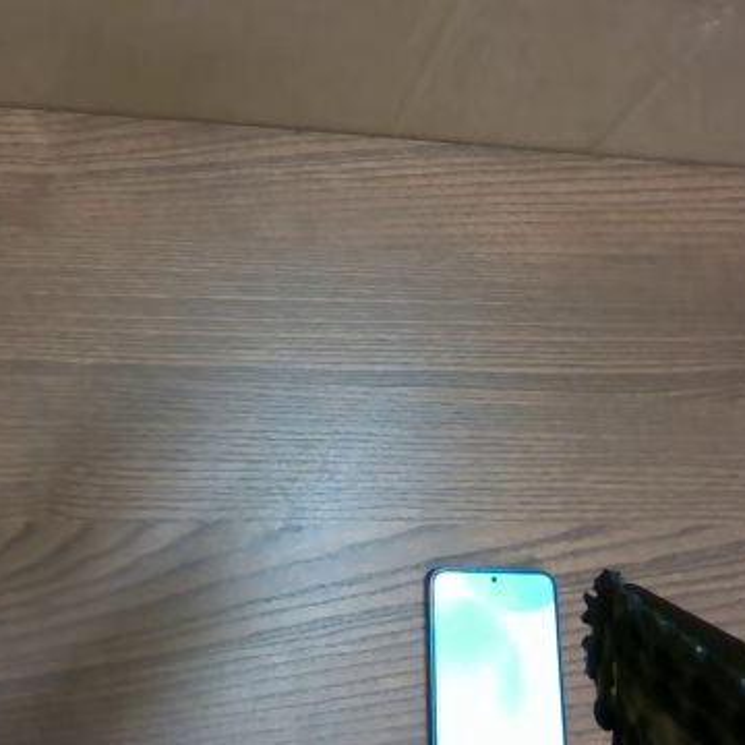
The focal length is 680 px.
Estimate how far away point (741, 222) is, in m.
0.477
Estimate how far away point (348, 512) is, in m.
0.389
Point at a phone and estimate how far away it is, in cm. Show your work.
Position in the image: (493, 613)
Edges: (429, 656), (559, 656)
Apparent size = 559 - 429 = 130 px
True size ≈ 7.5 cm
Depth = focal length × true size / apparent size = 680 × 7.5 / 130 = 39.2 cm
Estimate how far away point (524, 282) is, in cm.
44.2
